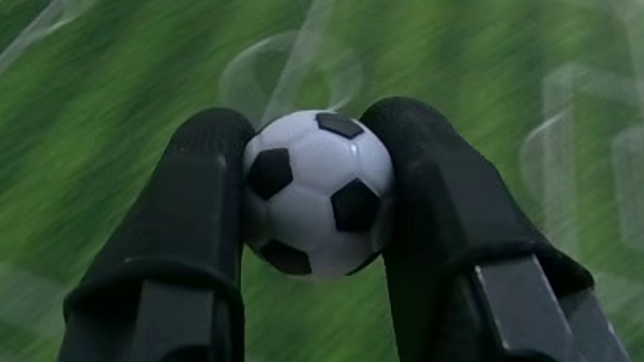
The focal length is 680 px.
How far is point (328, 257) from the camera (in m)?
0.081
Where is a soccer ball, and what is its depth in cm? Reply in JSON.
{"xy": [315, 193], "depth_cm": 8.0}
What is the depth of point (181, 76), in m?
0.199
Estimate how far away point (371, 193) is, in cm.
8.0
